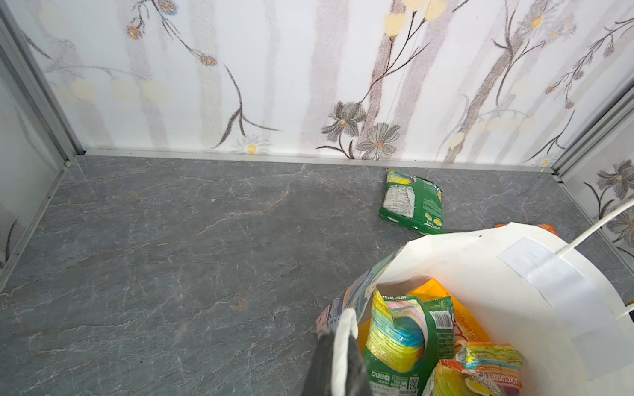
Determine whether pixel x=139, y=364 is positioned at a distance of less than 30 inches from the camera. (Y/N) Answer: Y.
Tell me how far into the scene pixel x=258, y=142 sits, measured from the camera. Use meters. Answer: 0.607 meters.
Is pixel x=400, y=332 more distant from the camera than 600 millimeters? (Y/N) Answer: N.
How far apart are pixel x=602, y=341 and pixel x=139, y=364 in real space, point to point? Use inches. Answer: 18.4 inches.
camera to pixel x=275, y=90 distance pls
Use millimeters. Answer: 531 millimeters.
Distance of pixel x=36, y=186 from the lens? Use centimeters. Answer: 49.3 centimeters.
